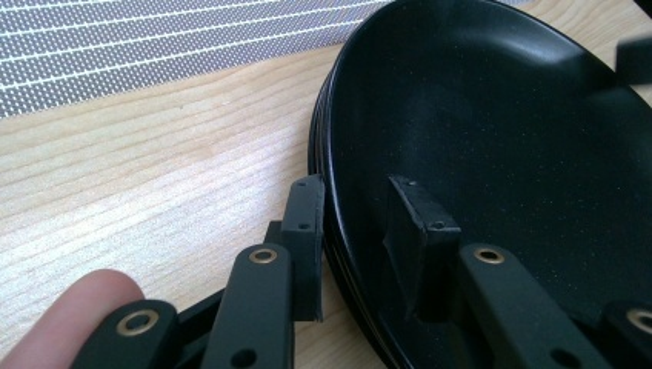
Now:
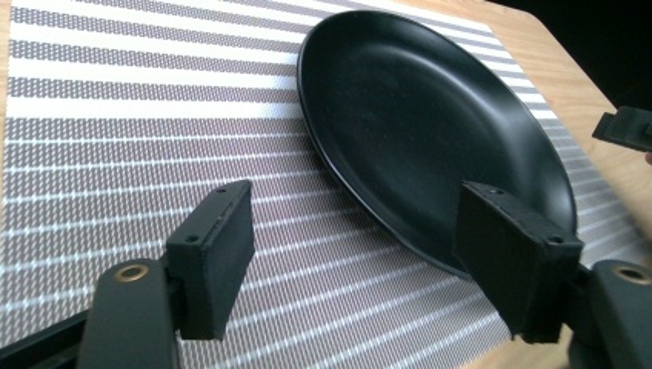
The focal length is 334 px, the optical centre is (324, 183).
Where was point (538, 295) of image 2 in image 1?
on the gripper
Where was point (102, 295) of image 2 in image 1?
on the gripper
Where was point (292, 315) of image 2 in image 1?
[69, 12]
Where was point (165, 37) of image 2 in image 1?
out of view
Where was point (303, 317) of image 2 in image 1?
[82, 14]
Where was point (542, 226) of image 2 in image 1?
on the gripper
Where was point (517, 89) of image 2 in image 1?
out of view
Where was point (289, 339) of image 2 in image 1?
[64, 27]
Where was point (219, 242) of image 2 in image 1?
on the gripper
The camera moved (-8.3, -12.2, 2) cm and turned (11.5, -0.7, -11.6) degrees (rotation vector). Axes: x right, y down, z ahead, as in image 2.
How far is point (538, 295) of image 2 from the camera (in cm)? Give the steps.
In image 1: it moves with the camera, so can't triangulate
Depth ≈ 7.0 cm
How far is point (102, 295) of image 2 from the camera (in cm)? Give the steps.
In image 1: it moves with the camera, so can't triangulate
Depth ≈ 5.8 cm
